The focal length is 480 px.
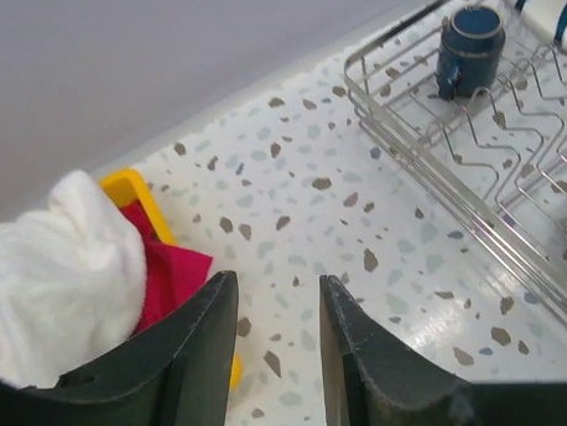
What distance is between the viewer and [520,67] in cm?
56.6

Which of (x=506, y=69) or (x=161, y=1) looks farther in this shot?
(x=506, y=69)

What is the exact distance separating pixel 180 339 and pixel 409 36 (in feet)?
1.981

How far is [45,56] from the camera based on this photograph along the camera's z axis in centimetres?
44.6

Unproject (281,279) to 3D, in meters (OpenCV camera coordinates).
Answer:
(-0.002, 0.066, 0.487)

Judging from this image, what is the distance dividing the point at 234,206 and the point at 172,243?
0.098 metres

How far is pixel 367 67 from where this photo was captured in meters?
0.596

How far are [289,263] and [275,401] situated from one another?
5.22 inches

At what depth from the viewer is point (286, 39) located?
591mm

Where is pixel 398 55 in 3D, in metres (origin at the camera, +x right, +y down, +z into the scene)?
(0.143, -0.197, 0.593)

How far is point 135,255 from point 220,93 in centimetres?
26.4

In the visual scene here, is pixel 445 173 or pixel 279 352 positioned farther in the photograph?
pixel 279 352

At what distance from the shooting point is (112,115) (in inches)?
21.28

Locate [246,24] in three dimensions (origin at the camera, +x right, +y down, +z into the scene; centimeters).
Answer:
(-4.1, -21.3, 54.1)

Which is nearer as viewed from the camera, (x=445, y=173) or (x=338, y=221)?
(x=445, y=173)

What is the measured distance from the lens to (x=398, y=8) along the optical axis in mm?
629

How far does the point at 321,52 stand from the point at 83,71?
0.290 m

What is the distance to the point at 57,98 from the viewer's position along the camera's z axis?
487 millimetres

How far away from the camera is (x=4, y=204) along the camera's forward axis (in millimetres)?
559

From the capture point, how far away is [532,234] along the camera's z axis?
474 mm

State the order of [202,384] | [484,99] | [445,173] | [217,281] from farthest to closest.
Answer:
[484,99], [445,173], [217,281], [202,384]

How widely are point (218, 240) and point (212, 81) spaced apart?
0.199m

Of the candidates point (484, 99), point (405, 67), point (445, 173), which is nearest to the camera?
point (445, 173)
